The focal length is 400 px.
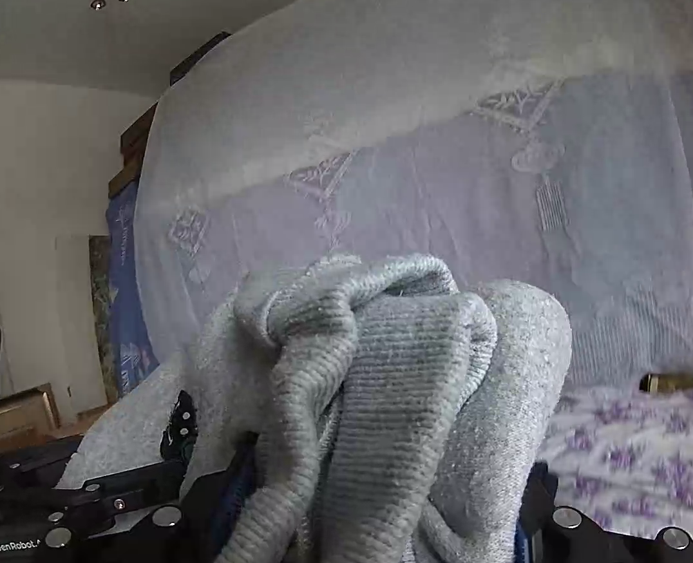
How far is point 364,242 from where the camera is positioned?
2.630ft

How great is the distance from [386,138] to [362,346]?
0.736 meters

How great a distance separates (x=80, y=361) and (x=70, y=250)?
0.513 meters

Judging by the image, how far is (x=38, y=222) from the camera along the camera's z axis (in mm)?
1381

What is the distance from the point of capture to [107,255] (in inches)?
64.08

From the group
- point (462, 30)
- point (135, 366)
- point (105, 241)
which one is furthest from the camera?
point (105, 241)

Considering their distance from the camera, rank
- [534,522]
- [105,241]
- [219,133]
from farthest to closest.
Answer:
[105,241] → [219,133] → [534,522]

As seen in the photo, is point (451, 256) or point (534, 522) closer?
point (534, 522)

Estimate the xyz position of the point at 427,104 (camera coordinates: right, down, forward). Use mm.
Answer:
(151, -352, 713)

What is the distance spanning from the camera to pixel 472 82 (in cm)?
65.7

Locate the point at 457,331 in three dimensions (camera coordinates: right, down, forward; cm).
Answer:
(2.6, 1.2, 9.1)

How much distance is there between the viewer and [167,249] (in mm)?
1104

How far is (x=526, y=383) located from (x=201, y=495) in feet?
0.292

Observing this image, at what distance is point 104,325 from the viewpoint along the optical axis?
5.221 feet

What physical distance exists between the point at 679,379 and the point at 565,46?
600mm

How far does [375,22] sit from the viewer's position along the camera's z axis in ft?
2.544

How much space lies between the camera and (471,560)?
68 millimetres

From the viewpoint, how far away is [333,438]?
0.093 meters

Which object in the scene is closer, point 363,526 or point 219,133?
point 363,526

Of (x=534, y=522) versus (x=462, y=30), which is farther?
(x=462, y=30)

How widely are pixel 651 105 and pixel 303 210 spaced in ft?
2.378

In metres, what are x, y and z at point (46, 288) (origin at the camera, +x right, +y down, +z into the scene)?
(-1.346, -0.027, 1.409)

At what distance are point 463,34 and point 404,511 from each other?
0.836 meters
